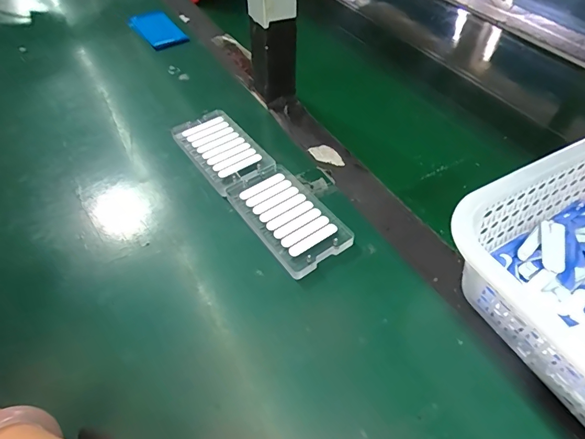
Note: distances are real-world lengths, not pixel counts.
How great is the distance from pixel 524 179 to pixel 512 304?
0.330 feet

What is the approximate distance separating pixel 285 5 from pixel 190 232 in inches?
9.81

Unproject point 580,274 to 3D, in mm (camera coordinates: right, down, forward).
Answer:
(234, 45, 315)

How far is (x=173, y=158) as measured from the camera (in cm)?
45.3

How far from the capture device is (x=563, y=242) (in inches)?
12.98

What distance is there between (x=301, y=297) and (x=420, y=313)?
0.10 m

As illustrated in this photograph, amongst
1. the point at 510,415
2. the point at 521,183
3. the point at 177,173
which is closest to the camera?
the point at 510,415

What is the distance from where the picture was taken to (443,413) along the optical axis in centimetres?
26.8

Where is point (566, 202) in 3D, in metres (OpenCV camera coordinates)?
(0.252, -0.015, 0.356)

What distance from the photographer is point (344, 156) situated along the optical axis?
43.4 centimetres

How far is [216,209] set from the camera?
398 mm

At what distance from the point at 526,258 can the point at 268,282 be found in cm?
21.7

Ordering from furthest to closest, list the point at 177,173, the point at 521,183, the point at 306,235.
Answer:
the point at 177,173, the point at 306,235, the point at 521,183

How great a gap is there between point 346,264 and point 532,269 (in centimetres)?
15.4

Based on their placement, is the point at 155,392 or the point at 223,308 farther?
the point at 223,308

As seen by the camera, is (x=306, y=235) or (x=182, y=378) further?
(x=306, y=235)

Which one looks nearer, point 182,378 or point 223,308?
point 182,378

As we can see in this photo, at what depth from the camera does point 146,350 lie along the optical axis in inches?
12.20

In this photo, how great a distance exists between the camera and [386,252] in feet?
1.16

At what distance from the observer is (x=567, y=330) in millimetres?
269

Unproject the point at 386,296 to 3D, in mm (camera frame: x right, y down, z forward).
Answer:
(79, 65, 327)

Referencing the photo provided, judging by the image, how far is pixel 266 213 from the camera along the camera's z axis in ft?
1.23

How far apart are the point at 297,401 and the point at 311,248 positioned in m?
0.13
